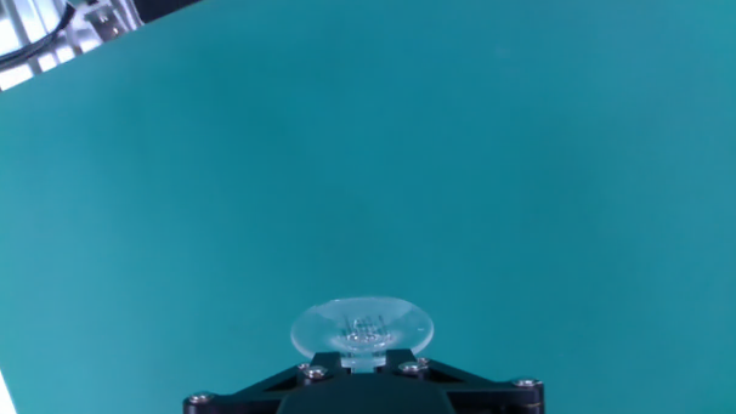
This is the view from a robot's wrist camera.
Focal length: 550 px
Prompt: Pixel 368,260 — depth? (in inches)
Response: About 18.7 inches.

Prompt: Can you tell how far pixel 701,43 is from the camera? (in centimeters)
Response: It's 48.5 centimeters away.

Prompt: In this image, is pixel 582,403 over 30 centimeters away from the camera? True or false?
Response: True

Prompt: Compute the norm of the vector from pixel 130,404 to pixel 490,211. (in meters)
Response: I'd say 0.351 meters.

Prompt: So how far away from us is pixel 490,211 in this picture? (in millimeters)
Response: I'd say 476 millimeters.

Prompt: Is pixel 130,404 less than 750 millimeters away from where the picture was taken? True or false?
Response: True

